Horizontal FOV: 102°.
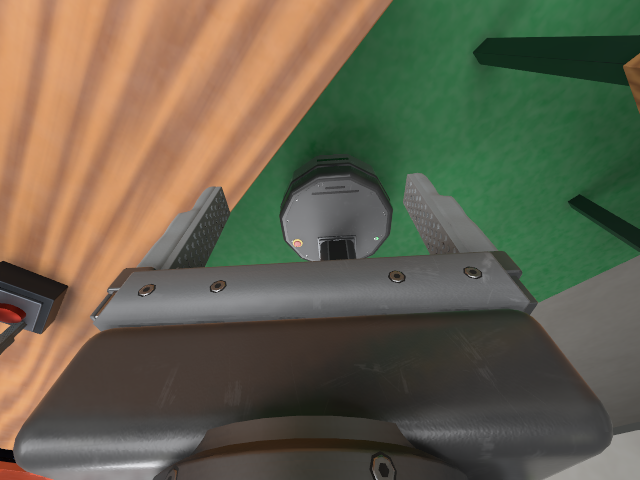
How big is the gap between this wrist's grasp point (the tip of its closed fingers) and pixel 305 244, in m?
1.080

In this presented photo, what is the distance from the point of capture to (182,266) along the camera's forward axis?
110mm

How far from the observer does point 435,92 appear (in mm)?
1081

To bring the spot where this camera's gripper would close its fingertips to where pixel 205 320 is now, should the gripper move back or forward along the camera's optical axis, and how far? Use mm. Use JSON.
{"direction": "back", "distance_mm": 95}

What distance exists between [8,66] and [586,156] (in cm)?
190.9

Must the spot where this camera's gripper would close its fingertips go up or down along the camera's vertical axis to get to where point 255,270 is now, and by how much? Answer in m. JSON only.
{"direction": "down", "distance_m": 0.038}

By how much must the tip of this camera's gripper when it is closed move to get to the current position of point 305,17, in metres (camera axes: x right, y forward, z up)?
(-0.011, 0.095, 0.192)

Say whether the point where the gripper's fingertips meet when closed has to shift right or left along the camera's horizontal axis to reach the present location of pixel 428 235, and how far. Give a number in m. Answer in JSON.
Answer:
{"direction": "right", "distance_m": 0.056}

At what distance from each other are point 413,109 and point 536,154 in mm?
667

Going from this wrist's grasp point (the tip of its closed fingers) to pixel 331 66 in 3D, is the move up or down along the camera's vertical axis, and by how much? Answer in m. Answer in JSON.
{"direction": "up", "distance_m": 0.160}

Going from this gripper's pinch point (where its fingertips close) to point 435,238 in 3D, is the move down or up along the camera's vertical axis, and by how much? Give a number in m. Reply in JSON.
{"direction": "down", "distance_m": 0.028}

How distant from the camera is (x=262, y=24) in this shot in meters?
0.259

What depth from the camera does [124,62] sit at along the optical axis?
27.8 cm

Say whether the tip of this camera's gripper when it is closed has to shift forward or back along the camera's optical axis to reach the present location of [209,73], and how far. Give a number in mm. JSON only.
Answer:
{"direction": "forward", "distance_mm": 123}

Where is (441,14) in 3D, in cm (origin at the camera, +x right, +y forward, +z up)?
(43.7, 93.1, 81.1)

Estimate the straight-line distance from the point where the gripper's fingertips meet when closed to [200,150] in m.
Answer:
0.247

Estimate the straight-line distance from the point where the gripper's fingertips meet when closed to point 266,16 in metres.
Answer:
0.220

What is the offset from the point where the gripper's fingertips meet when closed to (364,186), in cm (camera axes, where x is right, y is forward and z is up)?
(18.5, 89.6, 19.0)

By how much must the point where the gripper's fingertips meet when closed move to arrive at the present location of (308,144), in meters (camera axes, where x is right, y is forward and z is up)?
(-0.050, 1.046, 0.417)

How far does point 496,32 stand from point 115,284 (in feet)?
4.538
